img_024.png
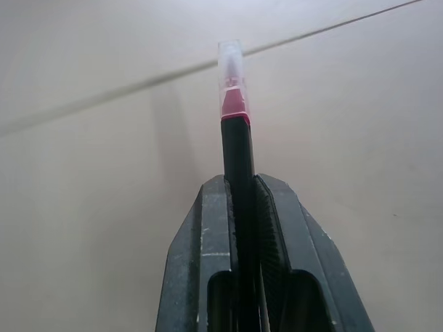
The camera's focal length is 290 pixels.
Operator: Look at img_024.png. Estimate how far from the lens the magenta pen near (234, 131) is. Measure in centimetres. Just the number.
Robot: 9.5
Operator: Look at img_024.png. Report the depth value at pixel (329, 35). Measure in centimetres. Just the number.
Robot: 19.5
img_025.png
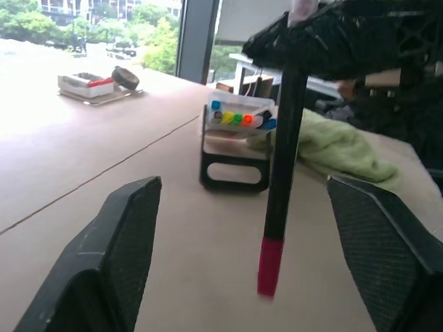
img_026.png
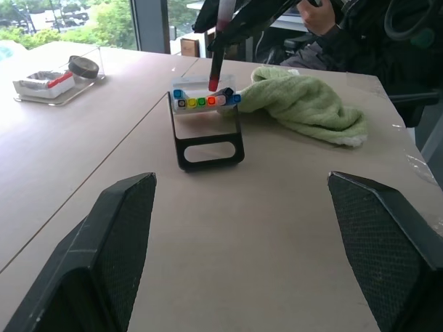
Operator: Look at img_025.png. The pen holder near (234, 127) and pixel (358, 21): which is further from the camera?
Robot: pen holder near (234, 127)
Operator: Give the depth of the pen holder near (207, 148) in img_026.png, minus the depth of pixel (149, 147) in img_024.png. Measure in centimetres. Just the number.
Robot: 19.2
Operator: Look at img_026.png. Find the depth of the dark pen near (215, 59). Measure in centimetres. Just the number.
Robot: 24.5
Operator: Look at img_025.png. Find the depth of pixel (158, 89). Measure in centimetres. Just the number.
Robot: 59.6
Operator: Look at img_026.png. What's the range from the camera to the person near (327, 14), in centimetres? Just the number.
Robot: 78.7
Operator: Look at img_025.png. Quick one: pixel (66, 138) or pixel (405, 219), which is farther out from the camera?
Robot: pixel (66, 138)
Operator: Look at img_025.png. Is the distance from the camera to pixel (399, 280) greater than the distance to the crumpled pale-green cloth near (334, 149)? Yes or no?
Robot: no
